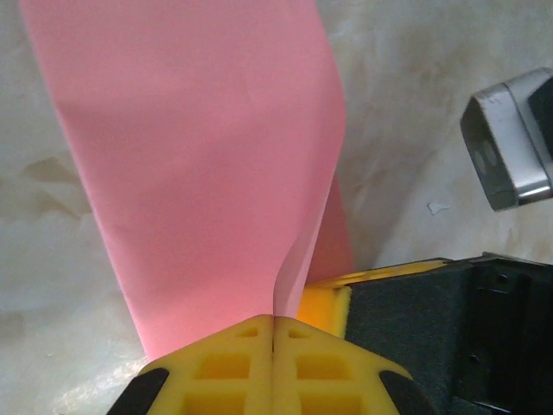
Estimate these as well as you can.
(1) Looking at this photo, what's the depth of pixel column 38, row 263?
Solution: About 105 mm from the camera.
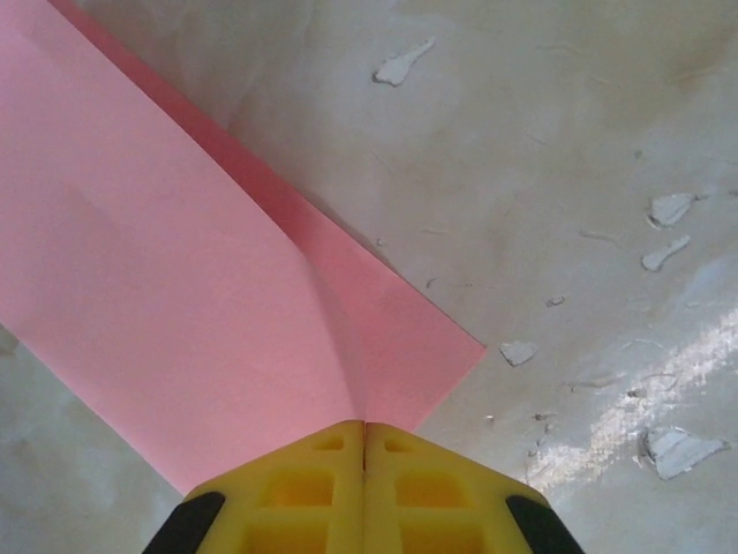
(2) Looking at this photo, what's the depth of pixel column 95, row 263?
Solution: About 146 mm from the camera.
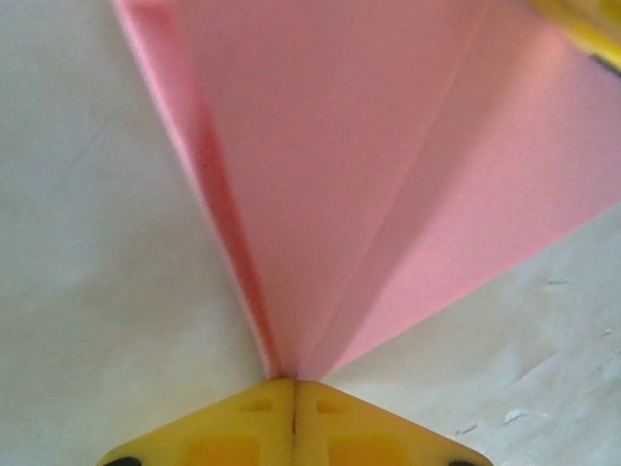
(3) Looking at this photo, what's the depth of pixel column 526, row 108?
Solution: About 94 mm from the camera.
